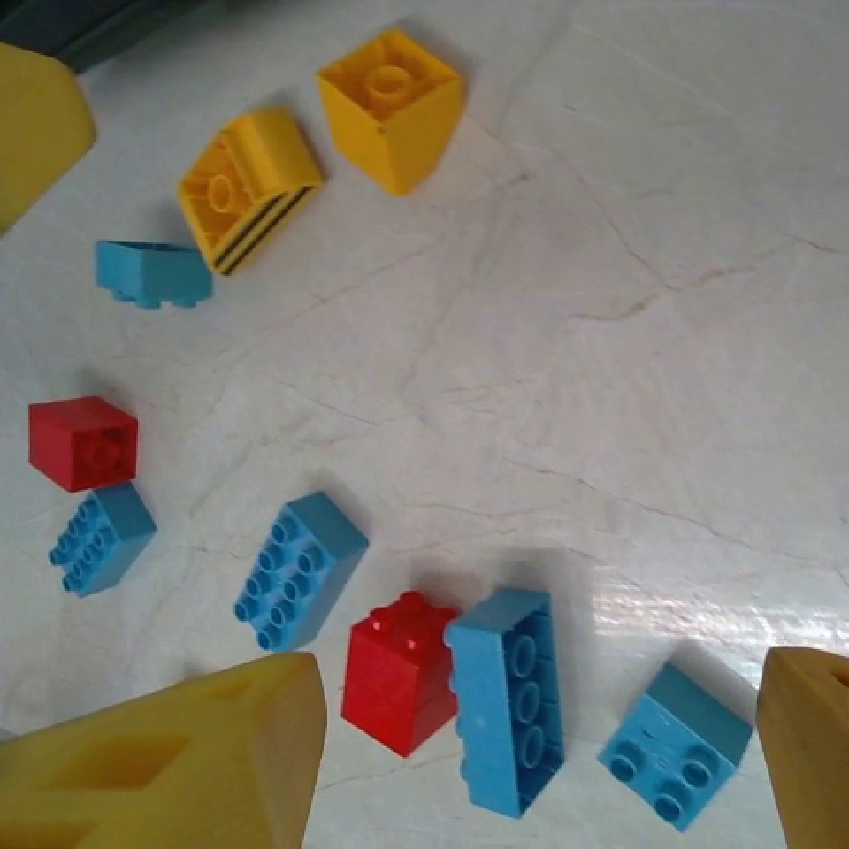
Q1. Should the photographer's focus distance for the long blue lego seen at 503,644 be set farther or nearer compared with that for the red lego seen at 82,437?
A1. nearer

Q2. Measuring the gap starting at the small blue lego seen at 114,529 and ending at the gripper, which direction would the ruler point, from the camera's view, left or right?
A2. right

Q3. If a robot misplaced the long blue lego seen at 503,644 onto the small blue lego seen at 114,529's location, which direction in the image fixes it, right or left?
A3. right

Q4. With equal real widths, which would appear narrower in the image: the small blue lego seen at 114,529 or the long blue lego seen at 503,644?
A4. the small blue lego

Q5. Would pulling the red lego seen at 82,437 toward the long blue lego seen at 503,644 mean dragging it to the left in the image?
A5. no

